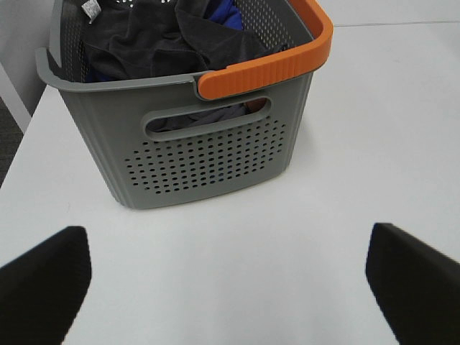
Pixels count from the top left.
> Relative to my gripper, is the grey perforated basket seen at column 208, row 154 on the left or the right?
Left.
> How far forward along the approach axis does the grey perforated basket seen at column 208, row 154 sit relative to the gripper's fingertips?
9.4 inches.
